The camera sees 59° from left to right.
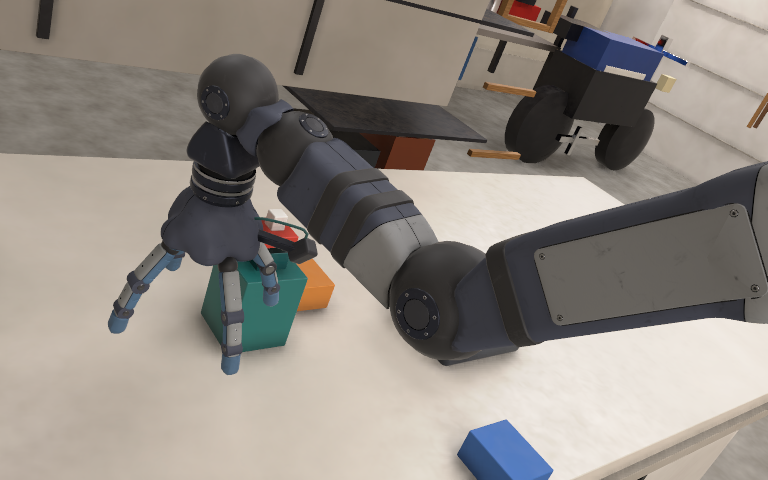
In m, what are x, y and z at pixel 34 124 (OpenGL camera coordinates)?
(-1.749, 0.578, -3.414)

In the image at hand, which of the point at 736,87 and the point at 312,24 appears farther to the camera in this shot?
the point at 736,87

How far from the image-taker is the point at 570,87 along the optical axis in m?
5.544

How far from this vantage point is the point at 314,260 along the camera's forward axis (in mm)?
1308

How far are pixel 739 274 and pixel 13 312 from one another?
892 mm

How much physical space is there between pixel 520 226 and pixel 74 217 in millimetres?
1111

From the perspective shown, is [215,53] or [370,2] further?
[370,2]

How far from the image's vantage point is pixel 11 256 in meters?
1.019

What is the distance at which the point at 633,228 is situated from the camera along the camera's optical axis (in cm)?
39.9

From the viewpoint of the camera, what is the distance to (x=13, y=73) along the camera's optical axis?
3.843 m

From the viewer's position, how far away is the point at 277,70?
7.471 feet

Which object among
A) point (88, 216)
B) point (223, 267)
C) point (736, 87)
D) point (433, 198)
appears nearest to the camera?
point (223, 267)

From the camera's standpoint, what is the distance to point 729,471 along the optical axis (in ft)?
9.413

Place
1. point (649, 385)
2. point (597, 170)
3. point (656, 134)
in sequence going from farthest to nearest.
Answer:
point (656, 134)
point (597, 170)
point (649, 385)

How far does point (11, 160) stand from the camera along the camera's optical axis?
4.095ft

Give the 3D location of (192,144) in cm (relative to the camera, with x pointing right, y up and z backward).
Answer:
(-17.4, 8.7, -61.8)

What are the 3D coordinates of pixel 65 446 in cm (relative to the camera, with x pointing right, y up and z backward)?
(-36.0, -23.3, -77.1)

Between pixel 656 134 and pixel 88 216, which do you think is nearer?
pixel 88 216

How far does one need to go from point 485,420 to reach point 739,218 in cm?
76.7

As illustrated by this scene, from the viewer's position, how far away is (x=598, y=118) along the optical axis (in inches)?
226.46

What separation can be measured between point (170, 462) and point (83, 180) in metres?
0.677

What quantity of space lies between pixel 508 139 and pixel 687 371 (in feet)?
14.177

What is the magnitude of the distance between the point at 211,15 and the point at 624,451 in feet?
5.413
